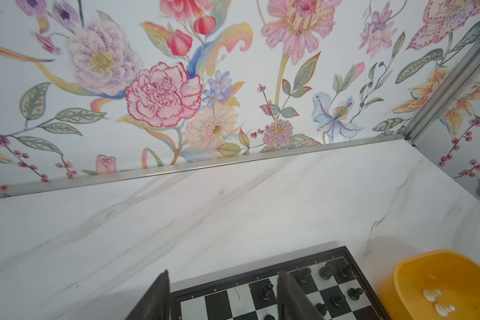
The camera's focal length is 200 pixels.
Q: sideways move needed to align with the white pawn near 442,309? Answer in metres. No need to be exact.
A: Right 0.35 metres.
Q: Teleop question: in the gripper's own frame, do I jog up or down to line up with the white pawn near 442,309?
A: Down.
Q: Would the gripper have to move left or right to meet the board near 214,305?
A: Left.
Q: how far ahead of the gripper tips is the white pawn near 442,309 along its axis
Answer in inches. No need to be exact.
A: ~5 inches.
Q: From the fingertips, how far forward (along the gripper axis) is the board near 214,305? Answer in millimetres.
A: ~121 millimetres.
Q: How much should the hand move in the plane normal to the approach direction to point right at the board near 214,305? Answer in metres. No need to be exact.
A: Left 0.01 metres / down 0.21 metres.
